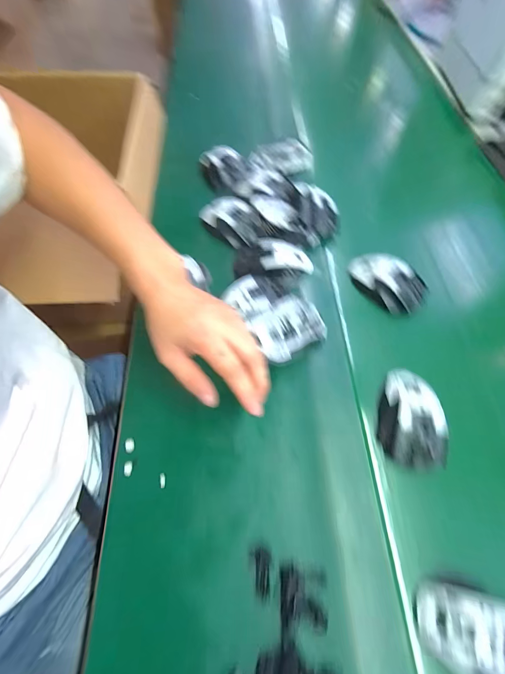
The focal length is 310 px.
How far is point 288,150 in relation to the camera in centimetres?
57.9

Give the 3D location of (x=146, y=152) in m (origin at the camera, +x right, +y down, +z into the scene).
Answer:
(-0.237, -0.411, 0.695)

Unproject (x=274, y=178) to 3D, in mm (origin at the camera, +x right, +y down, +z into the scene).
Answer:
(39, -283, 555)

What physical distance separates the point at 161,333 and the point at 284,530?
248 millimetres

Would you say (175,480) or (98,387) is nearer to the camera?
(175,480)

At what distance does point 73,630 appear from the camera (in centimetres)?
37.1

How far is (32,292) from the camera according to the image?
45.7cm

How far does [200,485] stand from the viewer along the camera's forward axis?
1.184ft

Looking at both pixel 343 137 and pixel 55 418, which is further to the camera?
pixel 343 137

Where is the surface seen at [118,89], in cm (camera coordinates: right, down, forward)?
(-26.3, -48.5, 61.0)

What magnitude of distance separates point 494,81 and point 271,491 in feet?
2.820

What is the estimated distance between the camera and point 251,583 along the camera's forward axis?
0.309m

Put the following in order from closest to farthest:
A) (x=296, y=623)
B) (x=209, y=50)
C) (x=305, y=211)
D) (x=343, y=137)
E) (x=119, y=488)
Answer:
1. (x=296, y=623)
2. (x=119, y=488)
3. (x=305, y=211)
4. (x=209, y=50)
5. (x=343, y=137)

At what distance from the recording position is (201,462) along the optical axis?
0.372 m

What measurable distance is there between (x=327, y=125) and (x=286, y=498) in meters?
1.496

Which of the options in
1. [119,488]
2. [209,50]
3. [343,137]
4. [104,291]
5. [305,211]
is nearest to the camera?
[119,488]

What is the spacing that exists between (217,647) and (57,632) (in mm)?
220

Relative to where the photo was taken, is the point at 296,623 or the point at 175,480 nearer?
the point at 296,623

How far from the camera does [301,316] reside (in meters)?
0.435

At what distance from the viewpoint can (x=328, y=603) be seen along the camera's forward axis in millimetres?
298

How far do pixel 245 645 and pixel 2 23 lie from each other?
2.855m

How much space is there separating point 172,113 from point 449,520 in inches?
60.16

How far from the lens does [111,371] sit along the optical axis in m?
0.509
